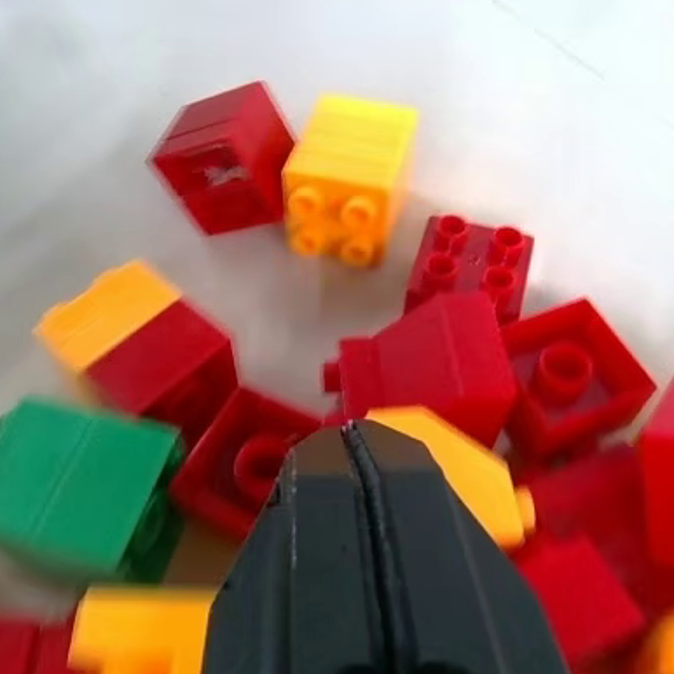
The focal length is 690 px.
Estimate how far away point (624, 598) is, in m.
0.116
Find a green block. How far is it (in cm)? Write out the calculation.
Location: (70, 482)
Endpoints: (53, 571), (86, 409)
Span in pixels = sqrt((86 - 53)^2 + (571 - 409)^2) = 165 px
Real span: about 3.1 cm
Distance = focal length * real span / span in pixels = 690 * 3.1 / 165 = 13.0 cm
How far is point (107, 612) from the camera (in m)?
0.111
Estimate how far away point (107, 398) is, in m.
0.146
